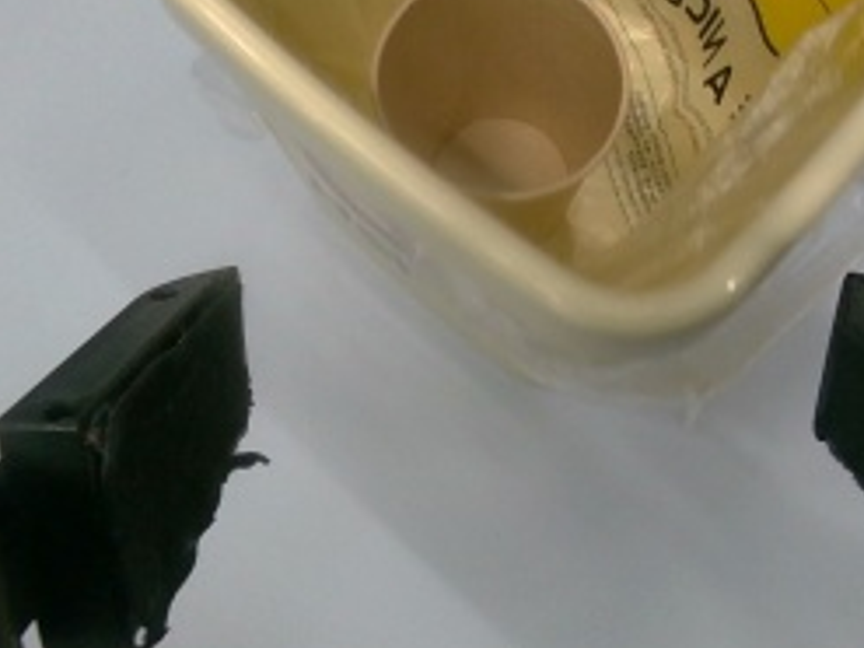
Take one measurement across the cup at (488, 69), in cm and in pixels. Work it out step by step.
True size ≈ 7.8 cm
Opposite edges: (411, 7), (594, 154)
Size in pixels = √((594 - 411)² + (154 - 7)²) = 235 px
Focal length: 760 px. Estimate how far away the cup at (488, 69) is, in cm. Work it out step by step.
Depth = focal length · true size / size in pixels = 760 · 7.8 / 235 = 25.2 cm
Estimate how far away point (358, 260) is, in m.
0.291
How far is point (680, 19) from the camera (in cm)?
28.1
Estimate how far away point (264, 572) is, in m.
0.263
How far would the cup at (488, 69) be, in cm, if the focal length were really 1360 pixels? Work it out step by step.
Depth = focal length · true size / size in pixels = 1360 · 7.8 / 235 = 45.1 cm
